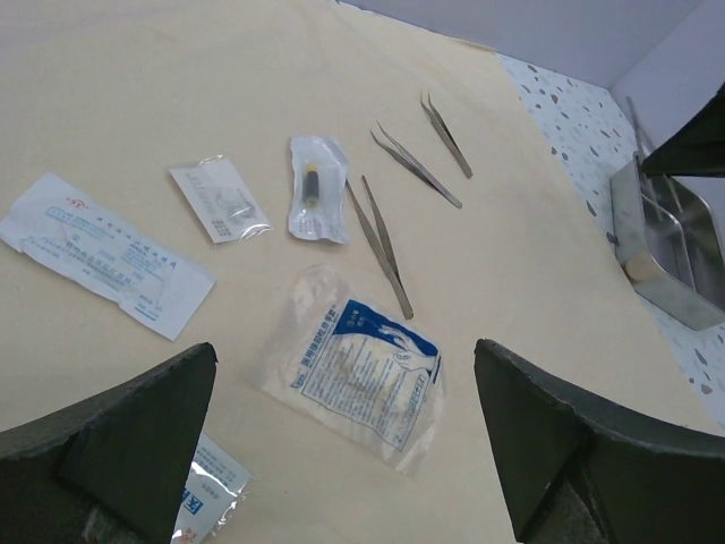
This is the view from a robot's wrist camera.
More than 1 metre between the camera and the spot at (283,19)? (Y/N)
N
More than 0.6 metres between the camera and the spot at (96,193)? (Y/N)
N
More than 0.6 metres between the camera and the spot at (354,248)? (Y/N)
N
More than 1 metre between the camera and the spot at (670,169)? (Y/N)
N
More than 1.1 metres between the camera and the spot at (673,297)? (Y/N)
N
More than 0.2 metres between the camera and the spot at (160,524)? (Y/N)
N
